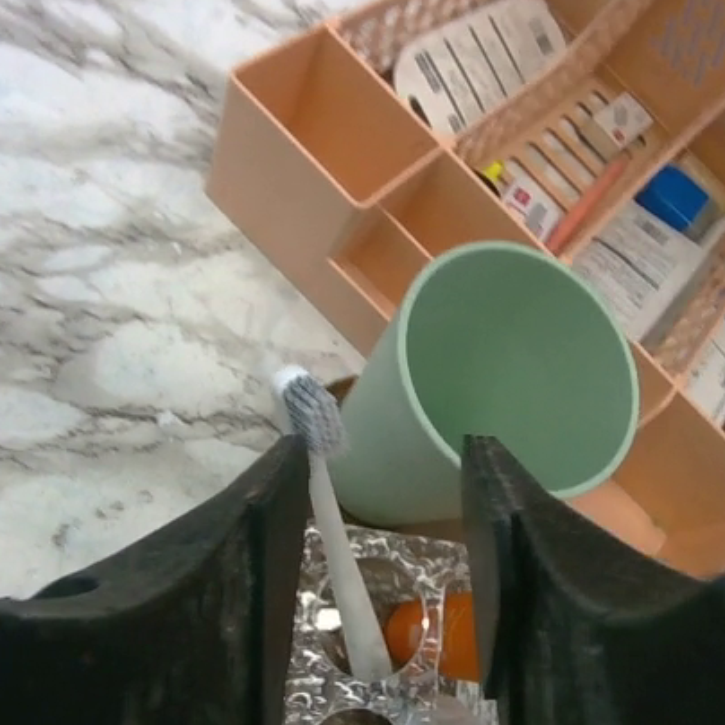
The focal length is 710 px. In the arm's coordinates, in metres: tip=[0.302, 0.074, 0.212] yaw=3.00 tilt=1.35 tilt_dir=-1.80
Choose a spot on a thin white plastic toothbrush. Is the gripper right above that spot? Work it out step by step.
Thin white plastic toothbrush: at (309, 406)
Going straight down, the gripper lands at: (237, 582)
Gap right in the picture ≈ -0.015 m (measured parallel to the ground, though from here the point appears right of the landing spot)
Gap up in the picture ≈ 0.012 m
Picture right, in the arm's axes = (cos(yaw), sin(yaw)) = (cos(3.00), sin(3.00)) = (-0.990, 0.141)
Picture up, in the arm's axes = (-sin(yaw), cos(yaw)) = (-0.141, -0.990)
Move = gap right × picture right + gap up × picture up = -0.015 × (-0.990, 0.141) + 0.012 × (-0.141, -0.990) = (0.013, -0.014) m
Target = tip + move = (0.302, 0.074) + (0.013, -0.014) = (0.315, 0.060) m
Distance to move = √(0.013² + (-0.014)²) = 0.019 m
Lined up (within 0.02 m)? 0.019 < 0.02, so yes
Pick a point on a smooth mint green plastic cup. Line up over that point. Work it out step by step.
Smooth mint green plastic cup: at (499, 347)
Going straight down, the gripper lands at: (237, 582)
Gap right in the picture ≈ 0.077 m
Gap up in the picture ≈ 0.078 m
Picture right, in the arm's axes = (cos(yaw), sin(yaw)) = (cos(3.00), sin(3.00)) = (-0.990, 0.141)
Picture up, in the arm's axes = (-sin(yaw), cos(yaw)) = (-0.141, -0.990)
Move = gap right × picture right + gap up × picture up = 0.077 × (-0.990, 0.141) + 0.078 × (-0.141, -0.990) = (-0.087, -0.066) m
Target = tip + move = (0.302, 0.074) + (-0.087, -0.066) = (0.215, 0.008) m
Distance to move = √((-0.087)² + (-0.066)²) = 0.109 m
Lined up to begin with (within 0.02 m)? 0.109 ≥ 0.02, so no
